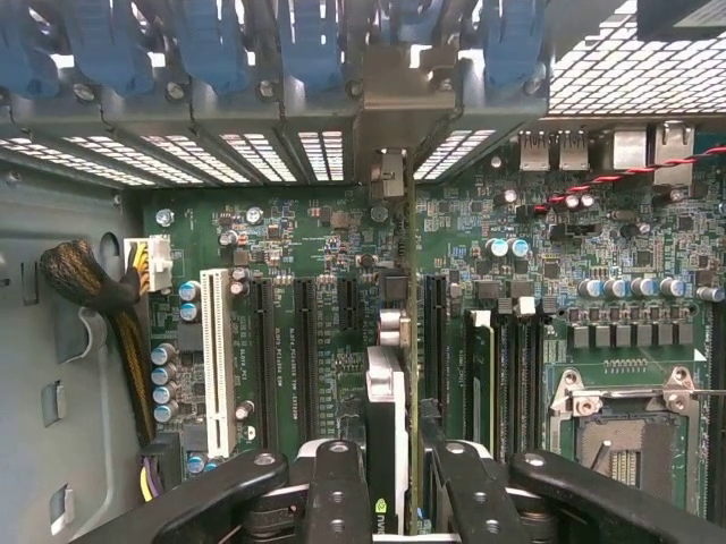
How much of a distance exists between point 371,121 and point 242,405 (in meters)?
0.154

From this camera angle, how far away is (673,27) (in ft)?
0.264

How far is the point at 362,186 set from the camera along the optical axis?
0.210 metres

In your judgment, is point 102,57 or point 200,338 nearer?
point 102,57

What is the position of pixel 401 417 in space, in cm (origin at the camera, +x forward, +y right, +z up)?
(12.6, 1.1, -4.0)

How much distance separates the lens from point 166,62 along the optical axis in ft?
0.318

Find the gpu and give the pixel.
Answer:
(386, 396)

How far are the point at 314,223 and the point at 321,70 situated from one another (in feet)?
0.397

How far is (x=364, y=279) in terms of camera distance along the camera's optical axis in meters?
0.213

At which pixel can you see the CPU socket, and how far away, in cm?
[617,431], 21.9 cm

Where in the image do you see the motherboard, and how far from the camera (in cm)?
(318,261), 21.2 cm

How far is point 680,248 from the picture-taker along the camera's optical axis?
0.217m

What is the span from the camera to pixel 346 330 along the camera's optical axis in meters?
0.215

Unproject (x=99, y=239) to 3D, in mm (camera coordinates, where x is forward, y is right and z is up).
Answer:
(185, -110, 16)

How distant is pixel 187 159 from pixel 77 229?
61 mm

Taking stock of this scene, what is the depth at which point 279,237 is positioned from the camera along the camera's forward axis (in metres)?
0.211

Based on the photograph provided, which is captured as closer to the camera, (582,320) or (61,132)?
(61,132)

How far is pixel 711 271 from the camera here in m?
0.217

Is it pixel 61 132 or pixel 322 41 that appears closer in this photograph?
pixel 322 41

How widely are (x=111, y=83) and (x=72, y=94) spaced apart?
0.014m
